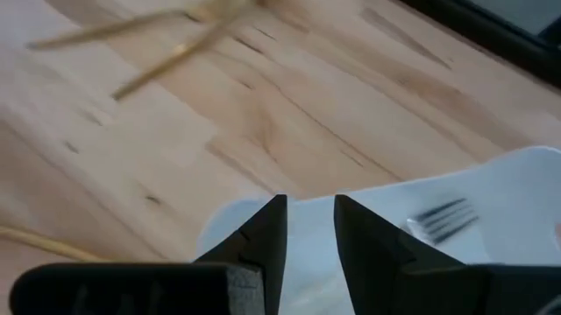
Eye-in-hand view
Input: Which way is the silver fork from the fingertips, left or right, and how far?
Options: right 10.8 centimetres | left 10.8 centimetres
Output: right 10.8 centimetres
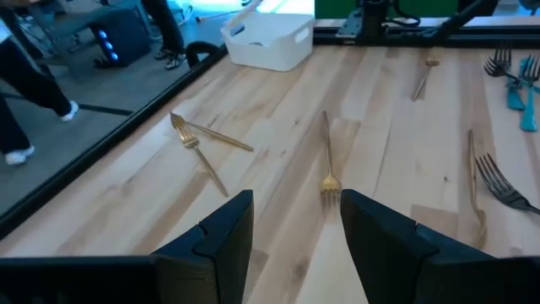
Input: Which way is the gold fork at column 330, row 169 from the fingertips, left or right, and how far?
Options: right 6.8 centimetres | left 6.8 centimetres
Output: right 6.8 centimetres
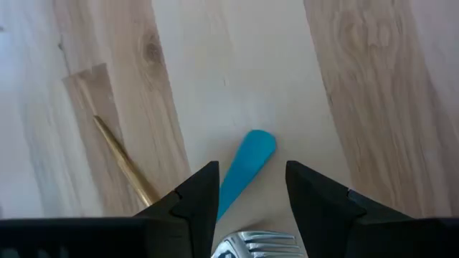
Input: Which way is the thin gold utensil at column 123, row 163 from the fingertips, left or right, and how far?
Options: left 8.2 centimetres | right 8.2 centimetres
Output: left 8.2 centimetres
